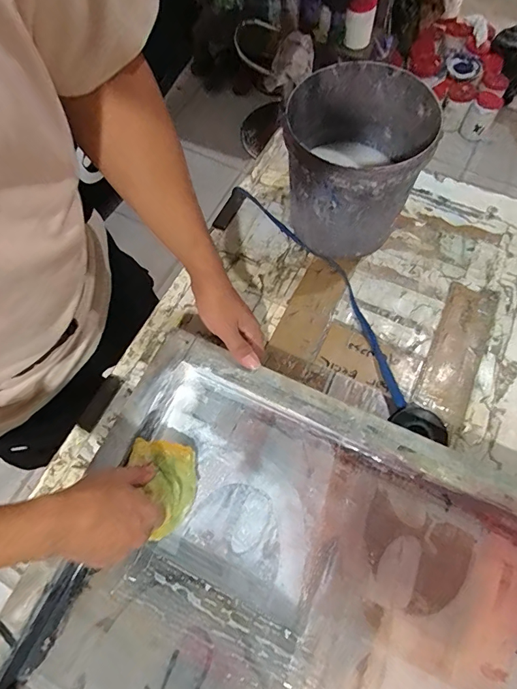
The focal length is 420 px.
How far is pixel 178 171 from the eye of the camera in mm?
425

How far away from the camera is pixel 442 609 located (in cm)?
46.1

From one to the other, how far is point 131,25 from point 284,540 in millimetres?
516

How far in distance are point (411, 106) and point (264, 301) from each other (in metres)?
0.321

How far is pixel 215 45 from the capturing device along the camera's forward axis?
182.2 centimetres

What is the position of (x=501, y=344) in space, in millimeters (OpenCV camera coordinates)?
(341, 0, 589)

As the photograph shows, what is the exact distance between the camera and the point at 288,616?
45.7 centimetres

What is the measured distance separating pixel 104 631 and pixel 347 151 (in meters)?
0.711

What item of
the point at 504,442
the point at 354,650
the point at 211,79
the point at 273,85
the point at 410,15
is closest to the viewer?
the point at 354,650

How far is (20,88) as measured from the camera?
250 mm

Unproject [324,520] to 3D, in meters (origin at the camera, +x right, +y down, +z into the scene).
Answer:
(0.077, 0.206, 0.491)

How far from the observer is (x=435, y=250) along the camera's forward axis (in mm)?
652

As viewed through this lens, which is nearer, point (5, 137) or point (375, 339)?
point (5, 137)

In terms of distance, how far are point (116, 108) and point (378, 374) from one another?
43.3cm

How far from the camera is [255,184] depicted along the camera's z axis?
707mm

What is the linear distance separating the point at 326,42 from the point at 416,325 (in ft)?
4.811

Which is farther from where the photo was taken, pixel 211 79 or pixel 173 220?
pixel 211 79

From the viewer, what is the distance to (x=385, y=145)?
620 millimetres

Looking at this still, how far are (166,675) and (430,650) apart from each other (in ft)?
0.926

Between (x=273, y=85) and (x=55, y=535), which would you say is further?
(x=273, y=85)

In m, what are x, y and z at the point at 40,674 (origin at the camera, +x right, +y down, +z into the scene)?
(-0.237, 0.359, 0.455)

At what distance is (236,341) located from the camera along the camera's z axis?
1.697 feet

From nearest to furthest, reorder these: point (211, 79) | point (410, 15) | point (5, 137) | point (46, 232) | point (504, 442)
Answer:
point (5, 137)
point (46, 232)
point (504, 442)
point (410, 15)
point (211, 79)
